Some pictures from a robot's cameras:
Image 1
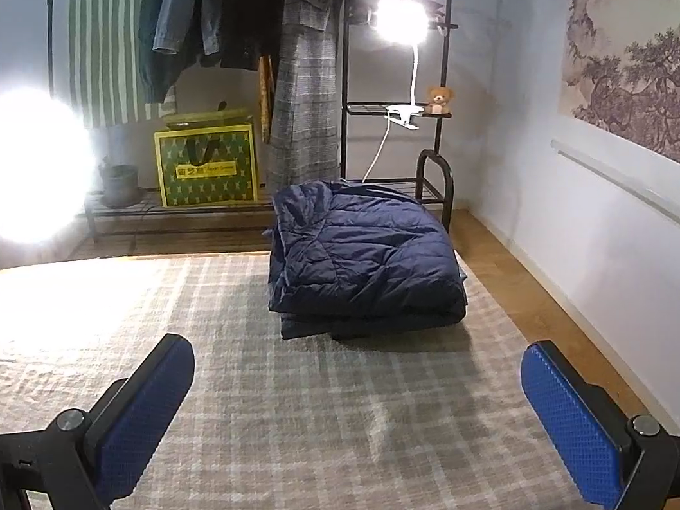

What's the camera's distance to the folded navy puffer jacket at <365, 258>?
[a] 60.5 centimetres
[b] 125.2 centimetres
a
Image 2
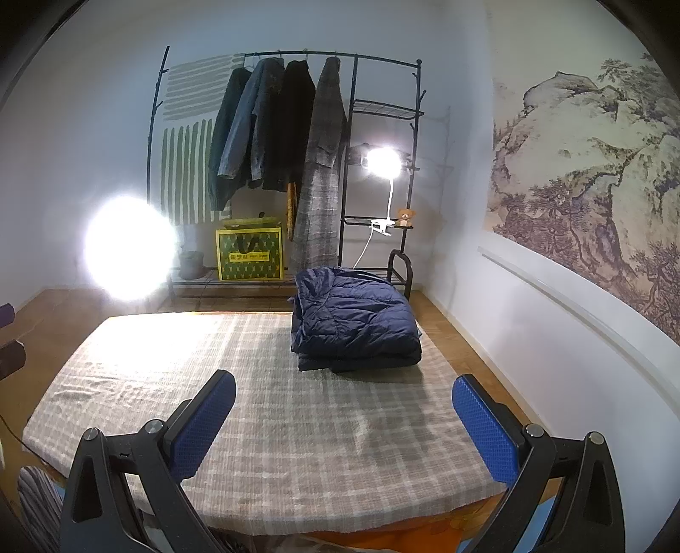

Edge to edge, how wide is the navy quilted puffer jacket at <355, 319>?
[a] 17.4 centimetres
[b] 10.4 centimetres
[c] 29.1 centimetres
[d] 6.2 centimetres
c
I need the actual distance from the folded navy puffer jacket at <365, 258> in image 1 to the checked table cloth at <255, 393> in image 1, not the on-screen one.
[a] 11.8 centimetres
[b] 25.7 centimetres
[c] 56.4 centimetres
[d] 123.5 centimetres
b
